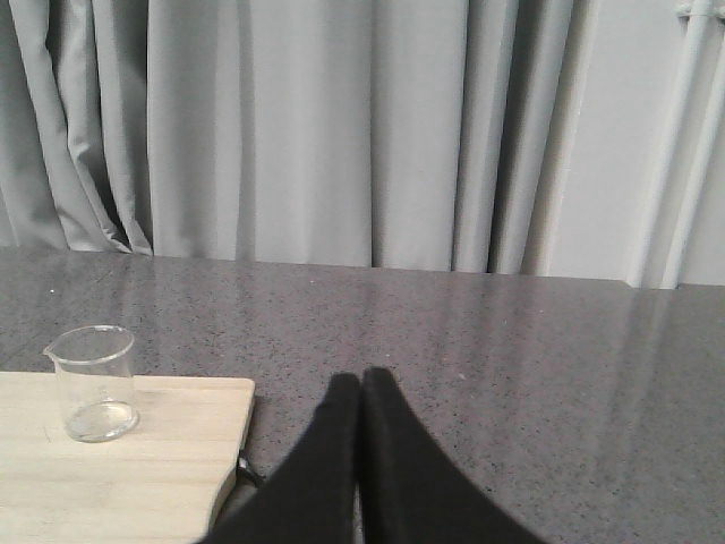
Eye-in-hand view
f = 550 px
Measured in 3D, the distance from the spot at pixel 640,234 to the spot at pixel 161,245 is 640mm.
Measured in 3D, the distance from the spot at pixel 305,385 to the spot at pixel 687,226 is 559mm.
Measured in 3D, the distance from the spot at pixel 634,277 to the spot at pixel 233,160 is 563mm.
Weighing the spot at pixel 640,234 against the spot at pixel 305,385 for camera distance, the nearer is the spot at pixel 305,385.
The estimated depth of the spot at pixel 383,341 from the camera is 555mm.
Relative to the camera, the spot at pixel 161,245 sits at a depth of 745mm.
Seen from the camera, the spot at pixel 687,226 lies at a depth of 732mm.
